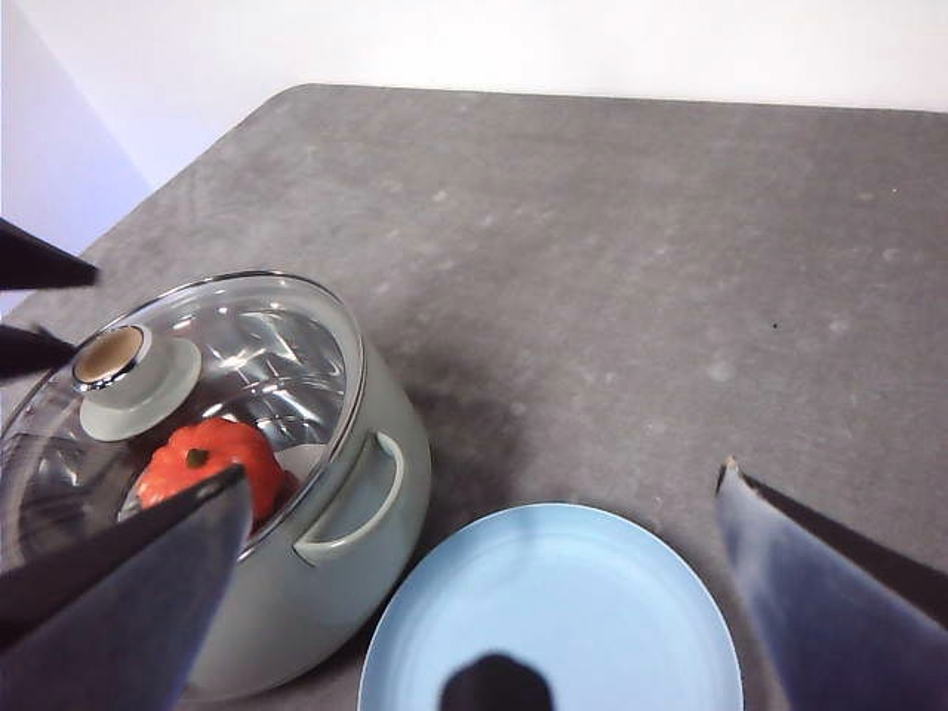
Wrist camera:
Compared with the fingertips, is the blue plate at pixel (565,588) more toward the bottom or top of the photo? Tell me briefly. The blue plate at pixel (565,588) is closer to the bottom edge than the fingertips.
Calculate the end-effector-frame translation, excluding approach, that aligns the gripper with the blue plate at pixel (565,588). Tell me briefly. It needs 48 mm right and 203 mm down.
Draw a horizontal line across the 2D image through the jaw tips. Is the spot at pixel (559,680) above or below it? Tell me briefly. In the 2D image, the spot at pixel (559,680) is below the jaw tips.
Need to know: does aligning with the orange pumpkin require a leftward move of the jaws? yep
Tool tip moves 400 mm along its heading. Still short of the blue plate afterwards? nope
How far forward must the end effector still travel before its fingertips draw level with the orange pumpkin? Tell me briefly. Around 242 mm forward.
